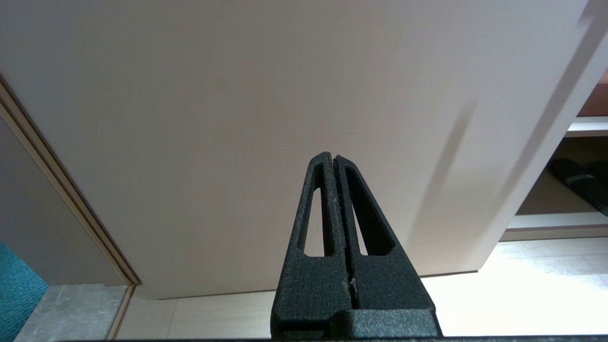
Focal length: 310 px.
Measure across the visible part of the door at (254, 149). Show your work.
Actual size ≈ 94.7 cm
Edges: (54, 149), (554, 149)
Apparent size = 554 − 54 = 500 px
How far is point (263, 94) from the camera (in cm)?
49.1
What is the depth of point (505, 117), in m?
0.564
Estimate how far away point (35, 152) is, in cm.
53.4
